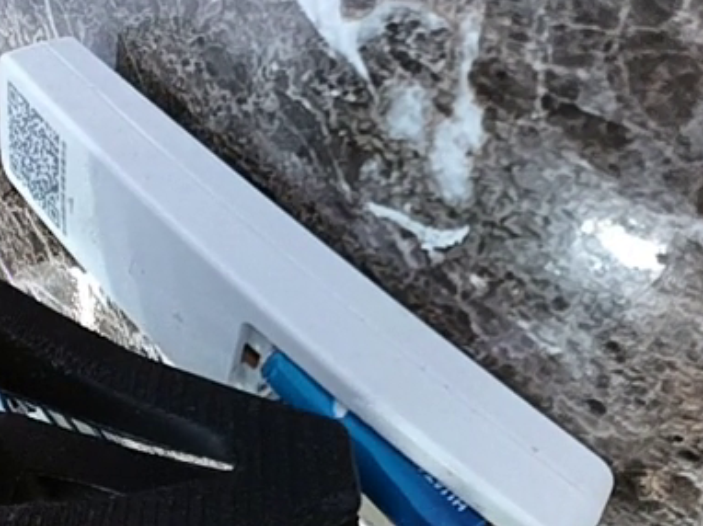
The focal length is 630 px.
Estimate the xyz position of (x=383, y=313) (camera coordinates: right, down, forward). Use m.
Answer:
(0.005, 0.008, 0.095)

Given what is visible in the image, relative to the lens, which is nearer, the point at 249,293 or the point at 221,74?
the point at 249,293

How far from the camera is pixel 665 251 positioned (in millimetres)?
71

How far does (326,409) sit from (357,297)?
0.018m

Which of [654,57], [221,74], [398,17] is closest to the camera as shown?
[654,57]

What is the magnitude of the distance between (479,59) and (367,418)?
0.051 metres

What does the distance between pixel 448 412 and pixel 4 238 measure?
0.790ft

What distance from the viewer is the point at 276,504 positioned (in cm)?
7.2

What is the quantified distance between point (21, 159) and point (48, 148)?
18 mm

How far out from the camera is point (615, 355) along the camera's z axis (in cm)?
8.1

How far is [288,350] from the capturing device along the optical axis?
91 millimetres

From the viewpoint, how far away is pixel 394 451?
0.286 ft

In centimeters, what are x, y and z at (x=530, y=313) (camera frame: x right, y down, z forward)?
(2.6, 0.7, 8.8)

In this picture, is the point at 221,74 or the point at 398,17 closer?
the point at 398,17

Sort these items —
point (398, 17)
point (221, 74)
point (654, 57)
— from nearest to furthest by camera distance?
point (654, 57) < point (398, 17) < point (221, 74)

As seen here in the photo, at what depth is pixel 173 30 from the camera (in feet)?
0.386

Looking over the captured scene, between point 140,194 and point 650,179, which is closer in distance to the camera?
point 650,179

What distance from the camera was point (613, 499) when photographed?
90 millimetres

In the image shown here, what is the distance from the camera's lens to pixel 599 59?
67 mm

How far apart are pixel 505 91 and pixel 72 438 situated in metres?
0.091

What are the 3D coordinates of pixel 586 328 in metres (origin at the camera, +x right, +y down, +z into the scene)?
(0.032, 0.009, 0.083)

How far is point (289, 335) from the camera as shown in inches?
3.52

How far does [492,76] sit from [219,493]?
2.46 inches
